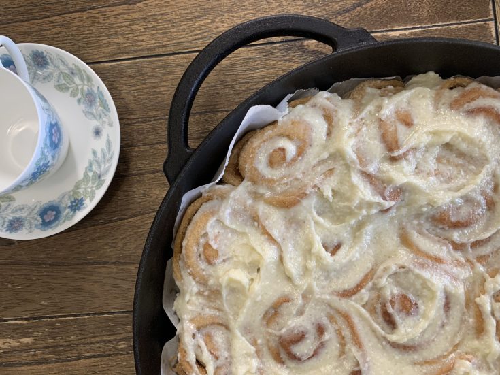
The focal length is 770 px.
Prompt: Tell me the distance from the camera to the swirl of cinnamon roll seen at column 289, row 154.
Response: 514 millimetres

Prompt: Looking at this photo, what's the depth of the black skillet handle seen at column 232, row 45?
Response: 519 millimetres

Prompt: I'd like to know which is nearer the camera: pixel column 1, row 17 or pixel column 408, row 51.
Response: pixel column 408, row 51

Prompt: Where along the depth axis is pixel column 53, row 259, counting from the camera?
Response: 616 millimetres

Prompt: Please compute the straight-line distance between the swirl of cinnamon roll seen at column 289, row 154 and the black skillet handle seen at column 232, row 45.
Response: 83 millimetres

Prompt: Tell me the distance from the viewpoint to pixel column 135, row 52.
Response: 619 millimetres

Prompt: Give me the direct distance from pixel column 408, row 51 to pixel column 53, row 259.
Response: 320 millimetres

